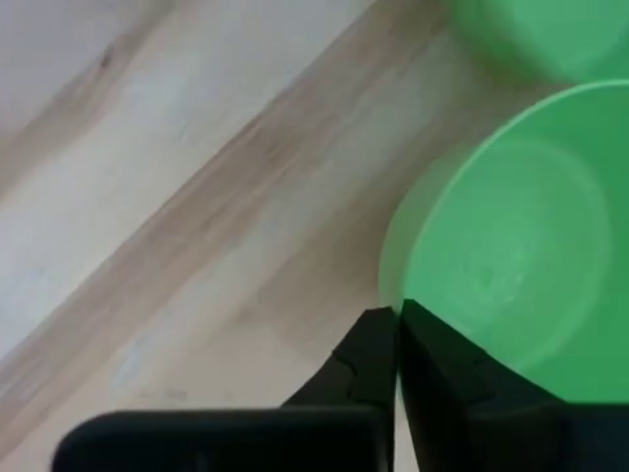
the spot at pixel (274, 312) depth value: 16.9 cm.
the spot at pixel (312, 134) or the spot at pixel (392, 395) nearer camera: The spot at pixel (392, 395).
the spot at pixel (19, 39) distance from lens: 13.8 cm.
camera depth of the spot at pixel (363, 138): 16.1 cm.
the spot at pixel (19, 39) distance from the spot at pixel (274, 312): 12.2 cm.
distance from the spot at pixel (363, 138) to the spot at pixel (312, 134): 2.0 cm.
